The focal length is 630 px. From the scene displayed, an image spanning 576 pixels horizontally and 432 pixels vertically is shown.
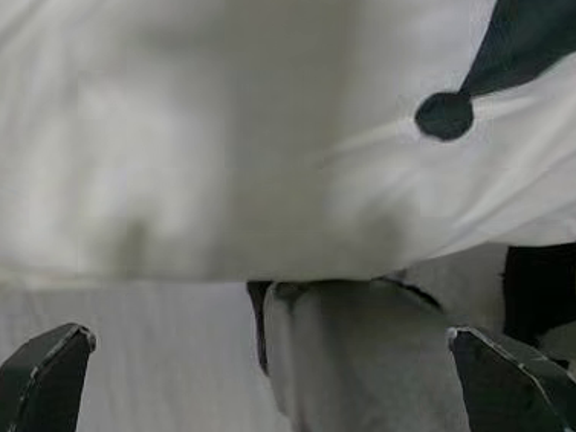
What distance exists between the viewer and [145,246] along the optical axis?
0.199 metres

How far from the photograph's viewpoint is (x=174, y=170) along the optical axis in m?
0.189

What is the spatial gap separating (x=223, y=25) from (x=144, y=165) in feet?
0.158

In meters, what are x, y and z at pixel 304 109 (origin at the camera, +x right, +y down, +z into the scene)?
(0.005, -0.032, 0.189)

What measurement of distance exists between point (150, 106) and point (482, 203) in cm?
11.2

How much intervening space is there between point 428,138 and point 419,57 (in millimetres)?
25

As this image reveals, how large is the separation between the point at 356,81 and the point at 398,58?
1.3 cm

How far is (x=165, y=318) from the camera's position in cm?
65.7

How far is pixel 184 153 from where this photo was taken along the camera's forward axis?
0.188 metres

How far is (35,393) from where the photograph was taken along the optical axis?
0.260 ft

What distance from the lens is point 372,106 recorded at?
0.630 ft

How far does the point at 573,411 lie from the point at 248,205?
130mm

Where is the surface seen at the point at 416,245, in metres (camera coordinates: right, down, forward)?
(0.041, 0.009, 0.206)

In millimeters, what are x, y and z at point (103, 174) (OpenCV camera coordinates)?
(-57, -13, 188)

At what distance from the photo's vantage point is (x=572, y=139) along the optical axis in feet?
0.674

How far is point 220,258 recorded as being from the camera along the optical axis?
207mm

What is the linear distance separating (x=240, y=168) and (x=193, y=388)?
1.768 ft

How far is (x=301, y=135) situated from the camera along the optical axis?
19.2 centimetres
